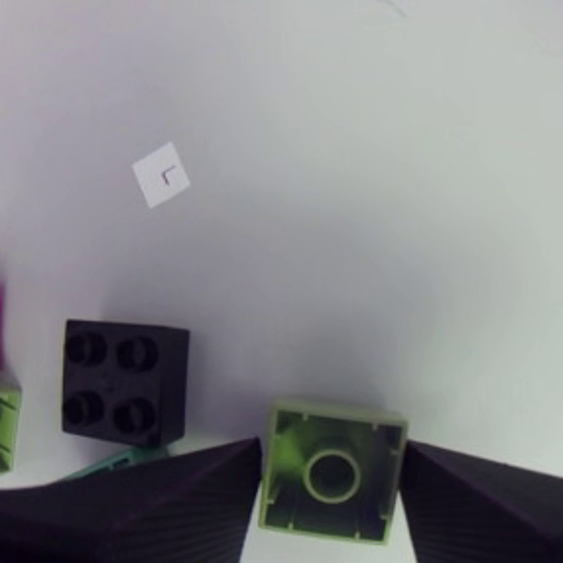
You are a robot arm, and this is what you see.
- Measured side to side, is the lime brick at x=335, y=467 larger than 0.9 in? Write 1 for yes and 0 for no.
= 1
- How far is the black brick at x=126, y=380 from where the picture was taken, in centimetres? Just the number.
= 10.6
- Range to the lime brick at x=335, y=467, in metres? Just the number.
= 0.120
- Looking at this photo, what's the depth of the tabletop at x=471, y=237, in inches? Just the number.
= 4.9
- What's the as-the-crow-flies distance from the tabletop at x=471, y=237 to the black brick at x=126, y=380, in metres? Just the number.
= 0.103
